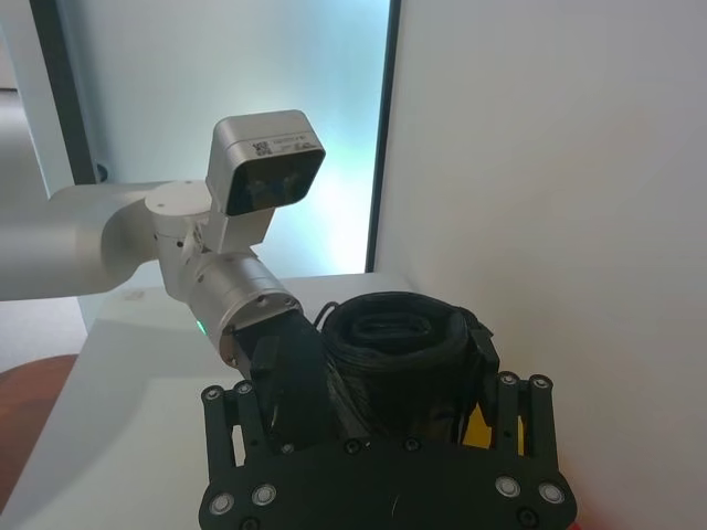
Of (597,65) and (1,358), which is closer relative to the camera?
(597,65)

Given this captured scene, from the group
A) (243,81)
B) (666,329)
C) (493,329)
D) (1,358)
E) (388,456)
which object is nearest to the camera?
(388,456)

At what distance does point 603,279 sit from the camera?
0.341m

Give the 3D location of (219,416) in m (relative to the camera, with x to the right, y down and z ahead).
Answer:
(-0.044, 0.049, 0.139)

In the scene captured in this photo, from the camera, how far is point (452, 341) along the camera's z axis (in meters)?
0.146

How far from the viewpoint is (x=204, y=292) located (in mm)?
265

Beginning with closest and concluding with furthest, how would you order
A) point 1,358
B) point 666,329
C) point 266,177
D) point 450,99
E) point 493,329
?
1. point 266,177
2. point 666,329
3. point 493,329
4. point 450,99
5. point 1,358

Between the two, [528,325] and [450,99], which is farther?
[450,99]

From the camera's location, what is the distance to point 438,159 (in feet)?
2.071

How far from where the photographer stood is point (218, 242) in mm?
242

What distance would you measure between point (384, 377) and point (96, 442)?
451mm

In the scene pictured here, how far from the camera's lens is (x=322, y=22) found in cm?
78.4

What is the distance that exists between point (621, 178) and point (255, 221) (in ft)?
0.888

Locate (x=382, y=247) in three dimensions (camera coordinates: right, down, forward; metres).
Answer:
(0.058, -0.036, 0.931)

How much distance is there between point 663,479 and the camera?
29.6 cm

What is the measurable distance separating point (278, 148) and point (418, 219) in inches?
22.47

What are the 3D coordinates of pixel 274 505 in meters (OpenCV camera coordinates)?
(-0.019, 0.056, 0.100)

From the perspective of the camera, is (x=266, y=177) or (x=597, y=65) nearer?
(x=266, y=177)

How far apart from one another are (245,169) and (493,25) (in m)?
0.430

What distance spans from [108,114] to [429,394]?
881 mm

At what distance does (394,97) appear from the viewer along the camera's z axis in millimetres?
802

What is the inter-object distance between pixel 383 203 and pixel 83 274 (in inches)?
26.23

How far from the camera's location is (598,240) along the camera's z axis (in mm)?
344
